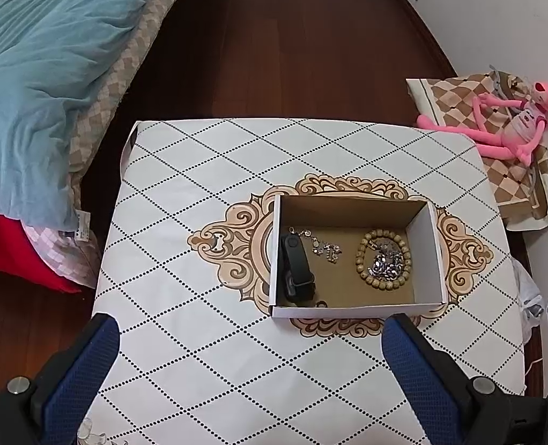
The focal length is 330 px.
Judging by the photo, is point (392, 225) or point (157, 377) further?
point (392, 225)

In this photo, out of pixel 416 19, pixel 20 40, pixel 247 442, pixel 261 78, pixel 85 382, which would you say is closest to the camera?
pixel 85 382

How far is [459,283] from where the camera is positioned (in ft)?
1.23

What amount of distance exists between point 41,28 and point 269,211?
1.819 ft

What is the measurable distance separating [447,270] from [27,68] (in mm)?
662

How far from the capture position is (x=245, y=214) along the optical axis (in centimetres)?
41.2

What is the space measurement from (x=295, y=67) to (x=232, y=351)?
3.793ft

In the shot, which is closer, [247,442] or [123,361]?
[247,442]

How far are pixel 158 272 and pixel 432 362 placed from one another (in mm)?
350

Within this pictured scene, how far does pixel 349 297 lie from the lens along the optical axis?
1.199 ft

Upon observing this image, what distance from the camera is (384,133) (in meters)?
0.48

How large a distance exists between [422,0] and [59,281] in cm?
185.8

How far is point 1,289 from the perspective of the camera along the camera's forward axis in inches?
30.66

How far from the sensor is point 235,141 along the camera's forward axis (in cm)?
46.4

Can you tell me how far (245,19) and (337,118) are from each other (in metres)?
0.78

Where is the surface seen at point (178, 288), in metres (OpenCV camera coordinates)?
(-0.111, 0.077, 0.368)

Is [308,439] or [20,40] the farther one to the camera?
[20,40]

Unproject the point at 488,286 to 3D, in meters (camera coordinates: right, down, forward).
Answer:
(0.292, 0.086, 0.370)

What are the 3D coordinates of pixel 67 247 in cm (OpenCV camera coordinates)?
(-33.4, 4.2, 45.7)

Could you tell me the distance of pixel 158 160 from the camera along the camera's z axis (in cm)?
44.8

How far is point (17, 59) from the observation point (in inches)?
13.80

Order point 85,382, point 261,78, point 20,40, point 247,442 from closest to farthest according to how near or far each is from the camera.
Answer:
point 85,382
point 247,442
point 20,40
point 261,78

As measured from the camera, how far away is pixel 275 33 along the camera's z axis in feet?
4.33
